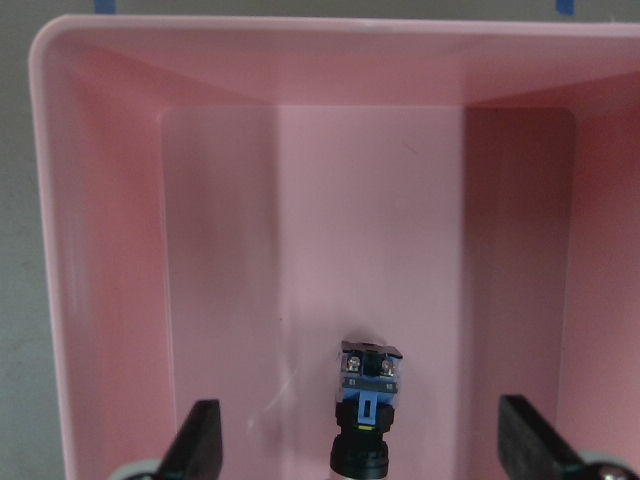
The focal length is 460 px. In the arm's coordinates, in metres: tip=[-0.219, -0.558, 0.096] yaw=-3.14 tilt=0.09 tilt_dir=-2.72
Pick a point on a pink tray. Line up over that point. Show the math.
Pink tray: at (270, 190)
Going straight down, the gripper lands at: (334, 344)
Error right in the picture ≈ -0.031 m
Error up in the picture ≈ 0.079 m
Picture right, in the arm's axes = (cos(yaw), sin(yaw)) = (cos(-3.14), sin(-3.14)) = (-1.000, -0.002)
Picture up, in the arm's axes = (-sin(yaw), cos(yaw)) = (0.002, -1.000)
Move = error right * picture right + error up * picture up = -0.031 * (-1.000, -0.002) + 0.079 * (0.002, -1.000) = (0.031, -0.079) m
New position = tip + move = (-0.219, -0.558) + (0.031, -0.079) = (-0.188, -0.637) m
Distance to move = sqrt(0.031^2 + (-0.079)^2) = 0.085 m
Already lined up (within 0.02 m)? 0.085 >= 0.02, so no
